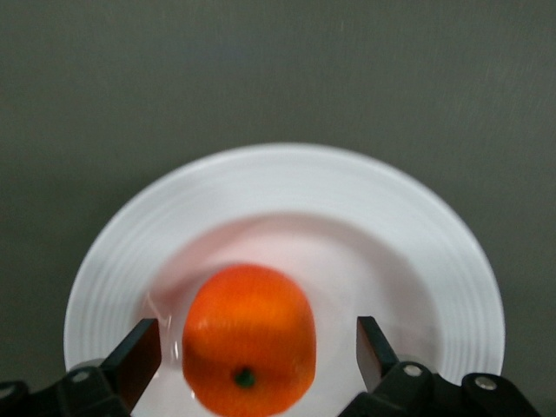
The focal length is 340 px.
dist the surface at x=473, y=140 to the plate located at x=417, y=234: 6.5 cm
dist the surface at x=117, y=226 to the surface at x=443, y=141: 16.8 cm
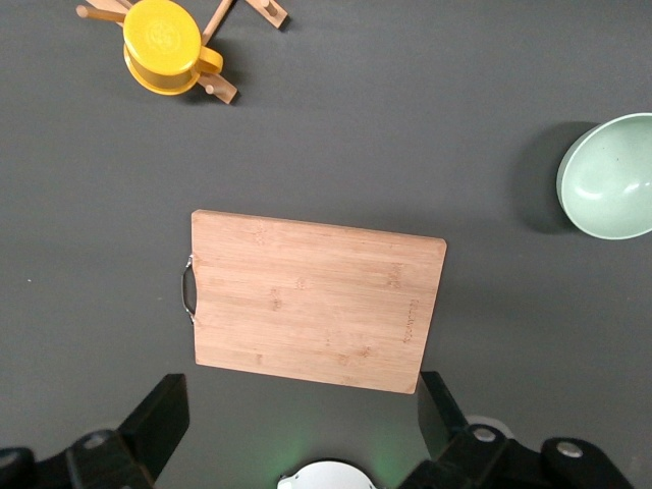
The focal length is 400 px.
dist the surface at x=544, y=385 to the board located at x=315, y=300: 35.7 cm
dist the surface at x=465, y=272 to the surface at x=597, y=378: 25.8 cm
